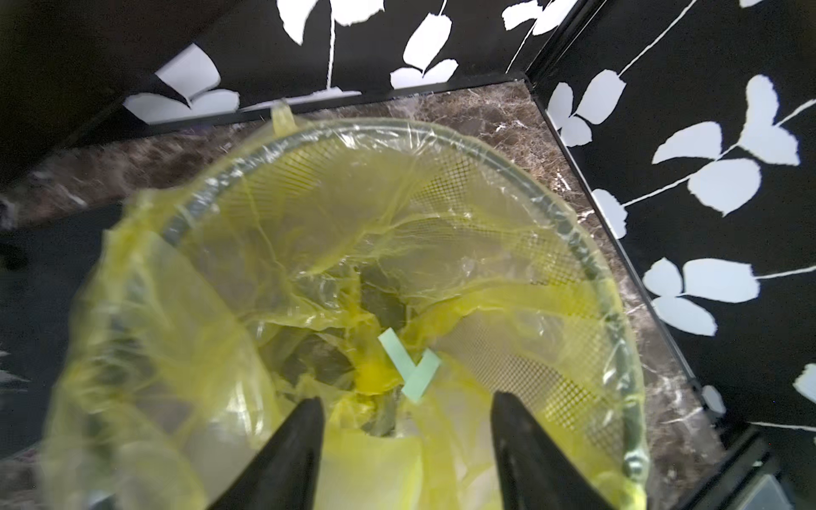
Input: tcp to the pale green sticky note at 408,364 along the approach axis, how far
Report lengths in centimeters.
Output: 17.2
Input: Give me the side offset to the pale green sticky note at 408,364, measured from the fingertips. Report lengths in centimeters. Count left as positive.
Output: -0.9
